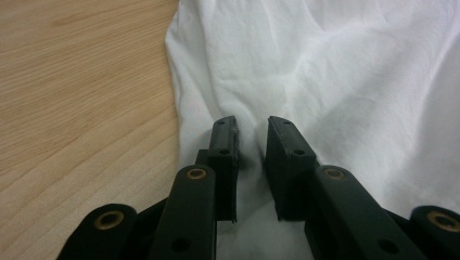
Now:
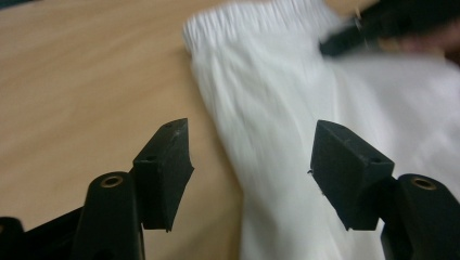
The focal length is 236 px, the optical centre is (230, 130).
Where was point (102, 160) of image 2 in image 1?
[102, 10]
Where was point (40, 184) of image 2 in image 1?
[38, 26]
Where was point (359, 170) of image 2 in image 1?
on the gripper
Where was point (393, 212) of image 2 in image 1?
on the gripper
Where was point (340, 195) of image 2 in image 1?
on the gripper
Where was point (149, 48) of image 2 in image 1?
out of view
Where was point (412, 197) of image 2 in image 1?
on the gripper
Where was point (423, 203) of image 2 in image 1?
on the gripper
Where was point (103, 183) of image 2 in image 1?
on the gripper
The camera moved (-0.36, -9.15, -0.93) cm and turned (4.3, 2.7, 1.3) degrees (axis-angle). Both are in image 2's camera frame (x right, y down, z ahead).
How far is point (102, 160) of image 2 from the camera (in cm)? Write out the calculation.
In image 1: (102, 10)
Lens distortion: small
With the camera's turn undone = (102, 10) rotated by (-4.3, -2.7, -1.3) degrees = (89, 32)
Shift in y = 32 - 160 = -128 px
Pixels from centre = 32 - 130 = -98 px
Depth = (focal length * move down - pixels from centre * move ahead) / shift = (236 * (-9.15) - (-98) * (-0.93)) / (-128) = (-2159.4 - 91.14) / (-128) = -2250.54 / (-128) = 17.6 cm
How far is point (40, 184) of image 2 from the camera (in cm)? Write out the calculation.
In image 1: (38, 26)
Lens distortion: small
With the camera's turn undone = (38, 26) rotated by (-4.3, -2.7, -1.3) degrees = (23, 47)
Shift in y = 47 - 184 = -137 px
Pixels from centre = 47 - 130 = -83 px
Depth = (focal length * move down - pixels from centre * move ahead) / shift = (236 * (-9.15) - (-83) * (-0.93)) / (-137) = (-2159.4 - 77.19) / (-137) = -2236.59 / (-137) = 16.3 cm
